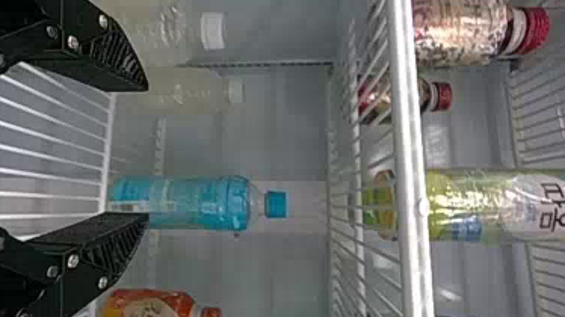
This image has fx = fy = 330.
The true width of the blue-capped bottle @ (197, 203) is 5.6 cm.
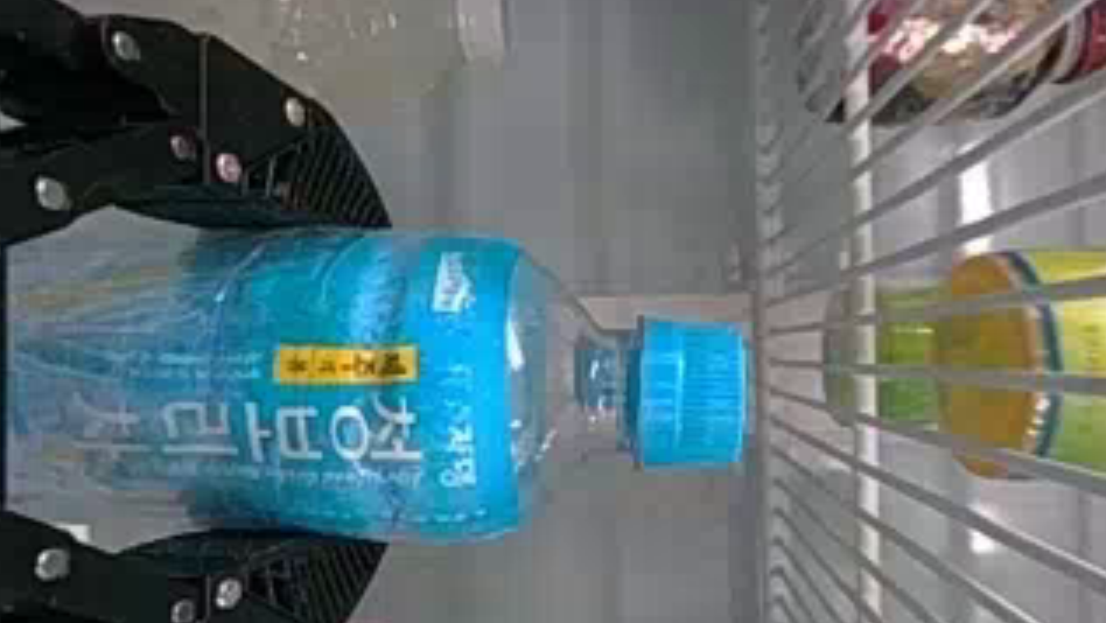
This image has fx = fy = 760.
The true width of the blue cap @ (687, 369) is 2.4 cm.
